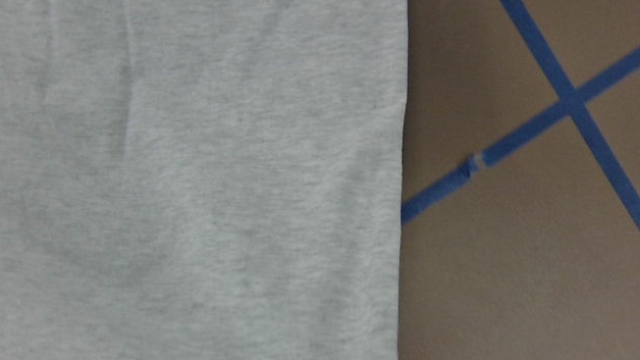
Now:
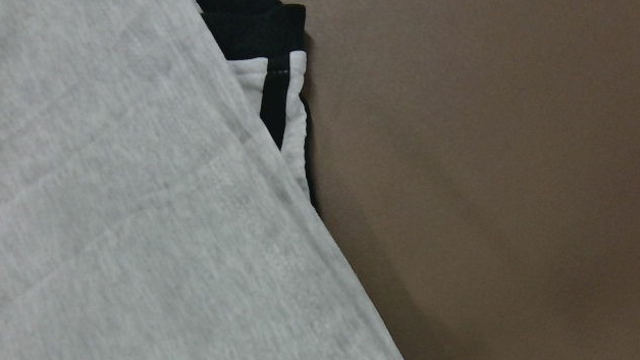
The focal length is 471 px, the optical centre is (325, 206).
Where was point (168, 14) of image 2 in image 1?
out of view
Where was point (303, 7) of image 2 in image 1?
out of view
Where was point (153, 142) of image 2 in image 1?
out of view
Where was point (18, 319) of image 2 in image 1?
out of view
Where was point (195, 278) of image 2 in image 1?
out of view
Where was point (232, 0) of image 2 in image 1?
out of view
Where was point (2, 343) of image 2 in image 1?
out of view
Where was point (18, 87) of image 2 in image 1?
out of view
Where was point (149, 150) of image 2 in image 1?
out of view
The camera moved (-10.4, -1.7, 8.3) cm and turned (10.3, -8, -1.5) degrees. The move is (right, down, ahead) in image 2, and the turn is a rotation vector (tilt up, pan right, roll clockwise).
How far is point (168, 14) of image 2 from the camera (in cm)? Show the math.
In image 1: out of view, so can't triangulate
Estimated depth ~ 20.6 cm
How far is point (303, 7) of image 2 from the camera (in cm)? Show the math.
In image 1: out of view, so can't triangulate
Estimated depth ~ 19.5 cm
